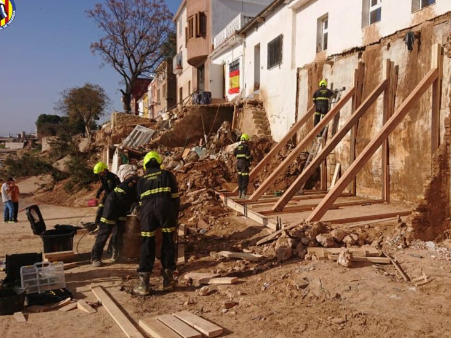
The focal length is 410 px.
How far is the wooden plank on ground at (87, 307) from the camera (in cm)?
459.8
